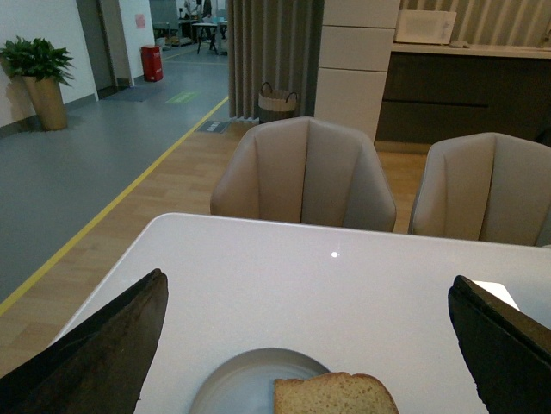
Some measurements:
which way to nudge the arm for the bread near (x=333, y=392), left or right Right!
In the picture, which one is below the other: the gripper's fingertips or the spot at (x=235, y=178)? The gripper's fingertips appear below the spot at (x=235, y=178) in the picture.
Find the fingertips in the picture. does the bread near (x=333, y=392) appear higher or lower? The bread near (x=333, y=392) is lower in the picture.
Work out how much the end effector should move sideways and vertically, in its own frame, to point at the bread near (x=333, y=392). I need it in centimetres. Go 6.1cm to the right and 32.0cm down.
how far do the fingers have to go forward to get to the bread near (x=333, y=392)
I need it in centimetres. Estimated 16.6cm.
